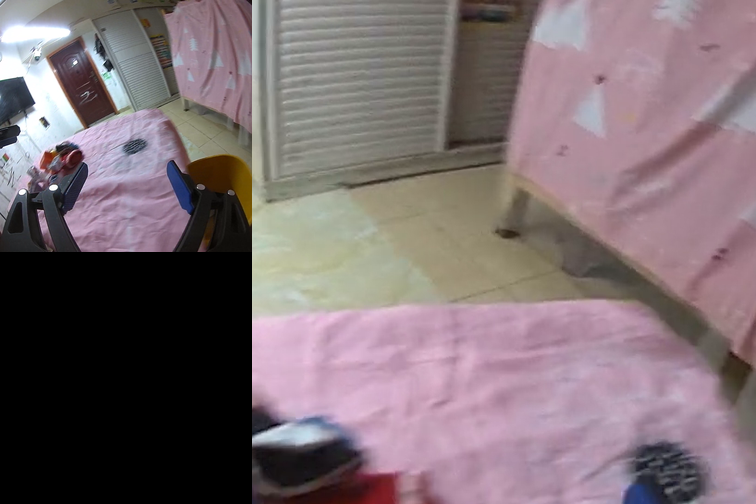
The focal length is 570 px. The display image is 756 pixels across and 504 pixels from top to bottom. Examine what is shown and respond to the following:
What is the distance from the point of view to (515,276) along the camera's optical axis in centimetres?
184.9

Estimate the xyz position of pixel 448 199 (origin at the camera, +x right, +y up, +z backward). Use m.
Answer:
(-0.214, 0.209, -2.235)

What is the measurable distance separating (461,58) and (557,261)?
95.6 cm

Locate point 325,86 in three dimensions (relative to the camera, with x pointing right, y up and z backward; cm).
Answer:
(-62.4, 61.6, -194.0)

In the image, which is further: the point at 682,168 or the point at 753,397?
the point at 682,168

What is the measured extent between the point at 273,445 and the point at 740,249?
130.0cm

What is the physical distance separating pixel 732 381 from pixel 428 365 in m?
1.286

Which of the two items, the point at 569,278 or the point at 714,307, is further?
the point at 569,278

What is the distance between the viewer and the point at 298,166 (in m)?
2.038

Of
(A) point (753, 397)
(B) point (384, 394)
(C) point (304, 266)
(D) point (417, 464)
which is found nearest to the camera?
(D) point (417, 464)

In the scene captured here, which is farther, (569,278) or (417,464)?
(569,278)

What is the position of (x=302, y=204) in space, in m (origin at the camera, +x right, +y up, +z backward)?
(-0.745, 0.191, -2.040)

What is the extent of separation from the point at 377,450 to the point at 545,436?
0.323 ft

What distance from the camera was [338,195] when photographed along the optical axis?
7.030 ft

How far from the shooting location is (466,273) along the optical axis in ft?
5.991

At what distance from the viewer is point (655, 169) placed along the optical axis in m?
1.494

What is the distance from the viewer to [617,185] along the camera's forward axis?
1585 millimetres

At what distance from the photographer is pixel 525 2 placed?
232.2 cm

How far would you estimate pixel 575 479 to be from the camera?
0.985ft

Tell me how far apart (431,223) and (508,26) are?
0.970m

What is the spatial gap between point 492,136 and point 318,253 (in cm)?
111.8

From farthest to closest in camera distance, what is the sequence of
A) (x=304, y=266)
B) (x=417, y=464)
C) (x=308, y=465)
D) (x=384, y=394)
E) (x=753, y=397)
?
(x=304, y=266)
(x=753, y=397)
(x=384, y=394)
(x=417, y=464)
(x=308, y=465)

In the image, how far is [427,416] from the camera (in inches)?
12.62
